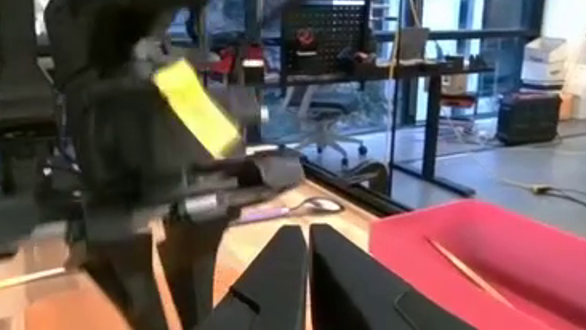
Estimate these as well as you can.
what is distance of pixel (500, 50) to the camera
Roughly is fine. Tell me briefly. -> It's roughly 527 centimetres from the lens.
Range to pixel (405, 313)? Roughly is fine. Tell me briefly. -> 7 centimetres, roughly.
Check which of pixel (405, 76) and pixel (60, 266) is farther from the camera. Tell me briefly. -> Pixel (405, 76) is the farther one.
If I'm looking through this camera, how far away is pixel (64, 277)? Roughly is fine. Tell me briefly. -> It's roughly 45 centimetres from the lens.
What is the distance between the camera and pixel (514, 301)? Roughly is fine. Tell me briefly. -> Roughly 43 centimetres.
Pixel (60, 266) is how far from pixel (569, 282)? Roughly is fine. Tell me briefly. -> They're about 43 centimetres apart.
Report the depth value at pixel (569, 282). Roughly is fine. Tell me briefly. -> Around 41 centimetres.
